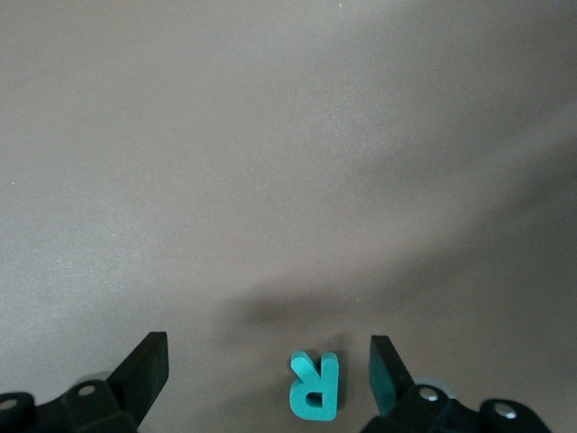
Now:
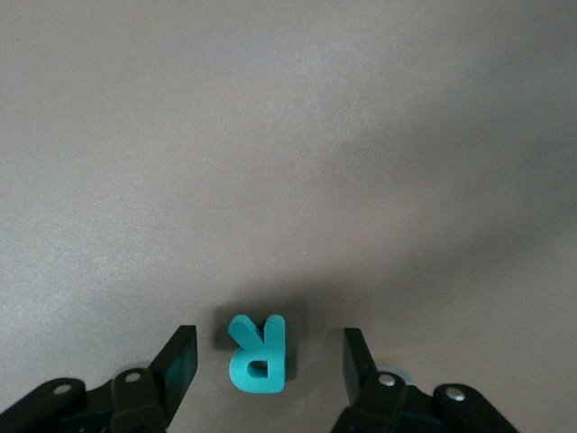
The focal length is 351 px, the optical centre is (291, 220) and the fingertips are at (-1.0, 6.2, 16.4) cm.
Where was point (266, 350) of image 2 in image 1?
[322, 383]
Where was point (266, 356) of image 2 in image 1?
[322, 389]
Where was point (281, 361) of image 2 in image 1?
[334, 392]
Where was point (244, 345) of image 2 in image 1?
[304, 379]
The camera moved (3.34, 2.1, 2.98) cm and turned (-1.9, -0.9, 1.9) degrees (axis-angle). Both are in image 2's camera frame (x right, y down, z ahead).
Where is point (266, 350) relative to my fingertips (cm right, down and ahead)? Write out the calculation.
Same point in image 1: (322, 383)
Lens distortion: small
Corrected for the turn = (322, 383) rotated by (1.9, 0.9, -1.9) degrees = (332, 368)
Parallax in x = 332 - 266 = 66 px
Pixels from centre = 332 - 291 = 41 px
Depth = (focal length · move right - pixels from centre · move ahead) / parallax = (351 · 3.34 - 41 · 2.98) / 66 = (1172.34 - 122.18) / 66 = 1050.16 / 66 = 15.9 cm
Right of the camera = (x - centre x) · depth / focal length = (266 - 291) · 15.9 / 351 = -1.1 cm
Down from the camera = (y - centre y) · depth / focal length = (350 - 220) · 15.9 / 351 = 5.9 cm
Offset = (right, down, depth) - fingertips = (-1.1, 5.9, 15.9) - (-1.0, 6.2, 16.4) = (-0.1, -0.3, -0.5) cm
Is that point where the fingertips would close? yes
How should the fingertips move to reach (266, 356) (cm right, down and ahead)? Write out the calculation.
Same point in image 1: (322, 389)
Lens distortion: small
Corrected for the turn = (322, 389) rotated by (1.9, 0.9, -1.9) degrees = (332, 374)
Parallax in x = 332 - 266 = 66 px
Pixels from centre = 332 - 291 = 41 px
Depth = (focal length · move right - pixels from centre · move ahead) / parallax = (351 · 3.34 - 41 · 2.98) / 66 = (1172.34 - 122.18) / 66 = 1050.16 / 66 = 15.9 cm
Right of the camera = (x - centre x) · depth / focal length = (266 - 291) · 15.9 / 351 = -1.1 cm
Down from the camera = (y - centre y) · depth / focal length = (356 - 220) · 15.9 / 351 = 6.2 cm
Offset = (right, down, depth) - fingertips = (-1.1, 6.2, 15.9) - (-1.0, 6.2, 16.4) = (-0.1, 0.0, -0.5) cm
Is that point where the fingertips would close? yes
